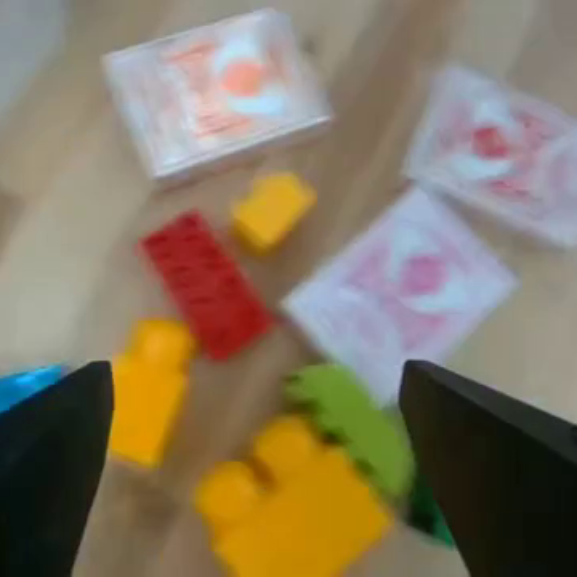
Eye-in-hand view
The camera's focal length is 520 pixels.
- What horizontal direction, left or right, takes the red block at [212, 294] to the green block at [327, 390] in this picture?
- right
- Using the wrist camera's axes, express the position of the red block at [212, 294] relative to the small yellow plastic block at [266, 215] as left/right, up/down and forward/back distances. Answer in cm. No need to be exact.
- 2 cm left, 3 cm down, 0 cm forward
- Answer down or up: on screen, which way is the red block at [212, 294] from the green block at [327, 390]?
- up
